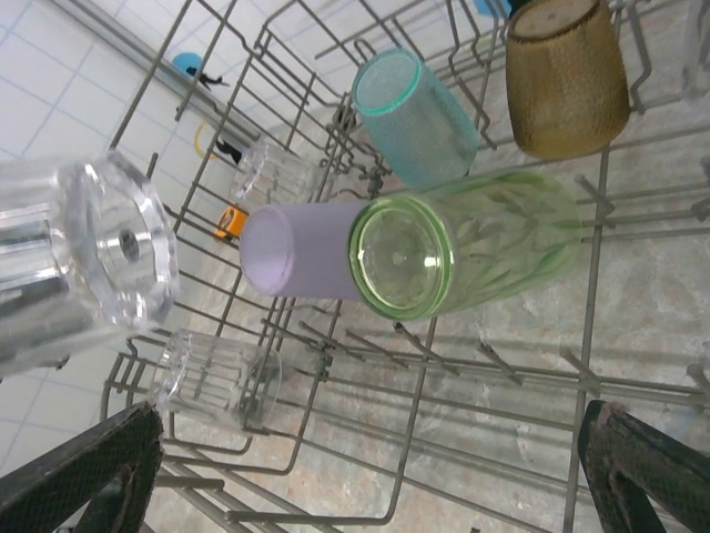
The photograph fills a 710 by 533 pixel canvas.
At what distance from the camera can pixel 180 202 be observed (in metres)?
0.79

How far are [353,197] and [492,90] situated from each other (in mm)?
177

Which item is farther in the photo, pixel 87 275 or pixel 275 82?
pixel 275 82

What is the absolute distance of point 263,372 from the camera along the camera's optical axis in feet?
1.32

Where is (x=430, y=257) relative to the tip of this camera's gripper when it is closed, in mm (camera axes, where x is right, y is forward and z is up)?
(30, 98, 39)

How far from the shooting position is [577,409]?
10.31 inches

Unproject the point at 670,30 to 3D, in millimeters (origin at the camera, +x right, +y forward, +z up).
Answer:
(242, 333, 183)

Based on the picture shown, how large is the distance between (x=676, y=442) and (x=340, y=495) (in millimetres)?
330

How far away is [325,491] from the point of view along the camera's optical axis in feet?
1.20

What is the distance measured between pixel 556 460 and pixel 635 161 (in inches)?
8.42

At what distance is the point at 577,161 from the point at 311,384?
1.016ft

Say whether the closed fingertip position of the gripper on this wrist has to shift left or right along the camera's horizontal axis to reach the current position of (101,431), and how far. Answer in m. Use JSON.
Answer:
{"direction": "left", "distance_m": 0.049}

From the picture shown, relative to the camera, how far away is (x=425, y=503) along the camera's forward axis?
30.4cm

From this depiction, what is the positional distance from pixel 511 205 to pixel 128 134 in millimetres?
709

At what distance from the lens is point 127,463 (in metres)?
0.08

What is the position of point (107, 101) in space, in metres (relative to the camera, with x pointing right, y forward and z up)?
(-0.412, 0.702, 0.270)

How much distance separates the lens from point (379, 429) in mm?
348

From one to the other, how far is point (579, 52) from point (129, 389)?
41.5cm

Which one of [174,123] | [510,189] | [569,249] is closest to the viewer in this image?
[510,189]

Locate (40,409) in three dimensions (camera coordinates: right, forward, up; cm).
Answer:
(-47.7, 64.2, -21.2)

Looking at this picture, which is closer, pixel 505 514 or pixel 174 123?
pixel 505 514

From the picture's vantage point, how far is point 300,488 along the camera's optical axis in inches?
15.15

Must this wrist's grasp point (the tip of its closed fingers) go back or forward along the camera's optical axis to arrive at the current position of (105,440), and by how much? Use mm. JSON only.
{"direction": "back", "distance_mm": 19}

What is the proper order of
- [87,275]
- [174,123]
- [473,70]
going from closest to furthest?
[87,275] → [473,70] → [174,123]

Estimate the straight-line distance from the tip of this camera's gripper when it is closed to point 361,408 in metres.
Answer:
0.30

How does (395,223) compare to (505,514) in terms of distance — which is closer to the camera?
(395,223)

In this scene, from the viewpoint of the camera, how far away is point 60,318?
133 mm
